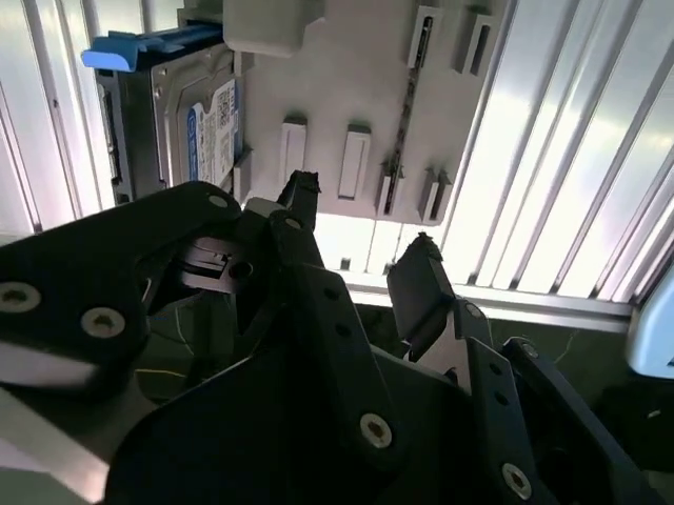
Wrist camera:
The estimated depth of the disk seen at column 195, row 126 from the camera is 205 millimeters.
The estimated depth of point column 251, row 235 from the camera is 107 millimeters.
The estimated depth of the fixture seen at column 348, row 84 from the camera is 293 millimeters.
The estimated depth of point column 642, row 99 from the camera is 300 millimeters.
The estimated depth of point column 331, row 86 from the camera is 294 millimeters.
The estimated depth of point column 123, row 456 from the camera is 53 millimeters.
